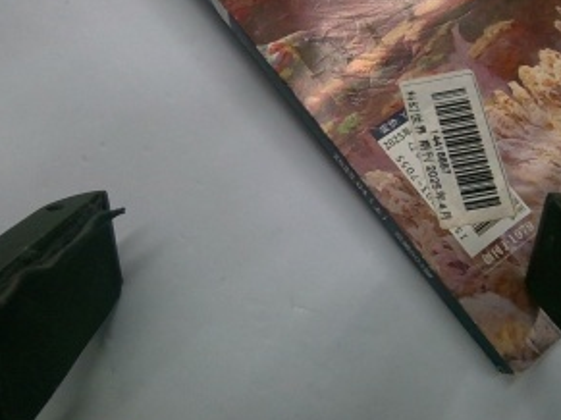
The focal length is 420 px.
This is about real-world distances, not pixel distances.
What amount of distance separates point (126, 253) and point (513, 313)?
0.09 m

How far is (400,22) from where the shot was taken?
0.11 meters

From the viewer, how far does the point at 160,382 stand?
0.294ft

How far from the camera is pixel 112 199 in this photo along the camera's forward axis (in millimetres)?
106

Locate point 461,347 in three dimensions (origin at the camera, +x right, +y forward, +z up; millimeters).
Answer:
(43, 97, -33)

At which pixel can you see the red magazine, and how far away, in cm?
[486,99], 10.3 cm

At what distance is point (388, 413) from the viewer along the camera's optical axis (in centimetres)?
9.0

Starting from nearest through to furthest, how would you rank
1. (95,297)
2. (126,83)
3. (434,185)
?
(95,297) → (434,185) → (126,83)

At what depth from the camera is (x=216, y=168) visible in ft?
0.37

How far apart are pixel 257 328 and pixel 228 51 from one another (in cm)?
8.4

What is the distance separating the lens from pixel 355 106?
0.11m

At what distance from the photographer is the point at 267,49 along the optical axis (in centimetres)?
12.0

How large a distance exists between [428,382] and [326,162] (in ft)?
0.20

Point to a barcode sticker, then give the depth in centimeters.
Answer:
(457, 147), 9.9 centimeters

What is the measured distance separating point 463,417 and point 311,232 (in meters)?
0.06

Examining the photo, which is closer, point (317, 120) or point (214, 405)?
point (214, 405)

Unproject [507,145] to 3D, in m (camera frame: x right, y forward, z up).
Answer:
(0.055, 0.099, 0.016)

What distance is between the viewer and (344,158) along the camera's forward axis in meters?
0.11

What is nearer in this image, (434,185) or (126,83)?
(434,185)
